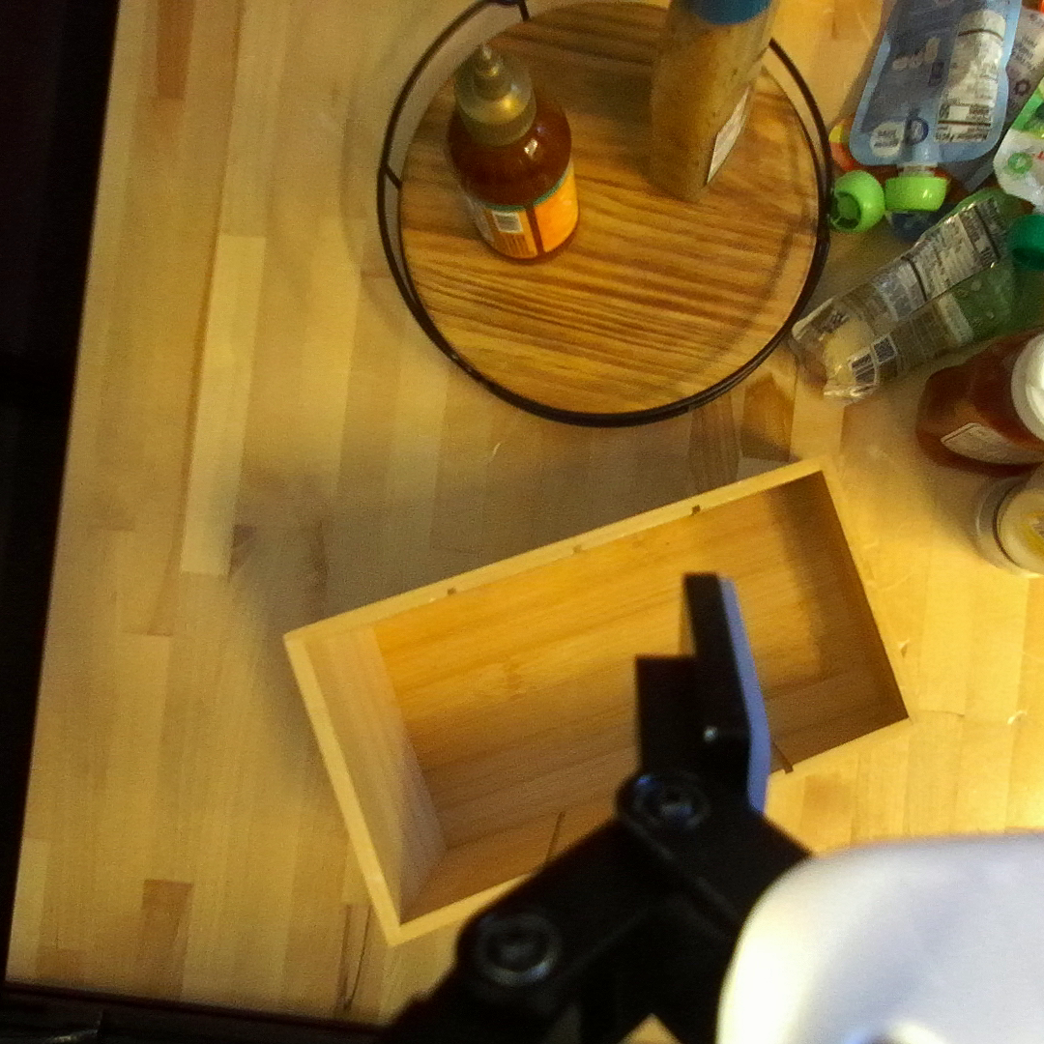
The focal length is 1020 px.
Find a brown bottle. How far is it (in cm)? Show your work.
Pixel: (509, 129)
Edges: (451, 159), (570, 146)
Size in pixels = √((570 - 451)² + (159 - 146)²) = 120 px
Physical size ≈ 5.2 cm
Depth = focal length · physical size / size in pixels = 1020 · 5.2 / 120 = 44.2 cm
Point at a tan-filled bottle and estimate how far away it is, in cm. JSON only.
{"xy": [722, 59], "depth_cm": 40.1}
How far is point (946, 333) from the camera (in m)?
0.552
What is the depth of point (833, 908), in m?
0.076
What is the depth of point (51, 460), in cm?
80.6
